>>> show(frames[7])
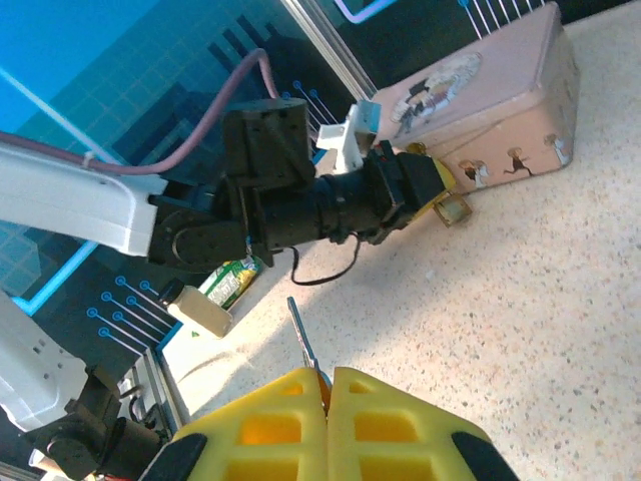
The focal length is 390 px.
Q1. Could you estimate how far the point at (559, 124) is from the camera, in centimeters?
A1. 35.0

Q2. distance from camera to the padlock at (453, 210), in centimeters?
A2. 39.7

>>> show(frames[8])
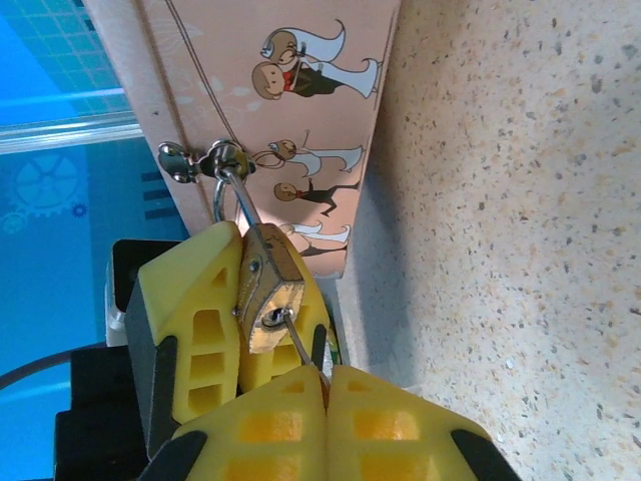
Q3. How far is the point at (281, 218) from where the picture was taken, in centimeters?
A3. 19.0

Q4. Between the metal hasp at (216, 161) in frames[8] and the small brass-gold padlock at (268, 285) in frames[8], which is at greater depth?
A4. metal hasp

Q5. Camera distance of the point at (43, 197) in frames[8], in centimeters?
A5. 78.8

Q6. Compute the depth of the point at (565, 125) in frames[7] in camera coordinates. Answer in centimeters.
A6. 35.6

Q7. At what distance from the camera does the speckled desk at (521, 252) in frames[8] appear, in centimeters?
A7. 13.5

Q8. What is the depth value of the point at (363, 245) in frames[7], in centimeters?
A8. 50.2

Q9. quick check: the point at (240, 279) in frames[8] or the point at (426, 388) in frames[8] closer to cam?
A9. point at (240, 279) in frames[8]

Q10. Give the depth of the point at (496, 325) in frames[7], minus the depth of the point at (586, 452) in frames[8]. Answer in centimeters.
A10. 18.1

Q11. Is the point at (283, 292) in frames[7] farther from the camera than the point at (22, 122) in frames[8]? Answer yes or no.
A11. no

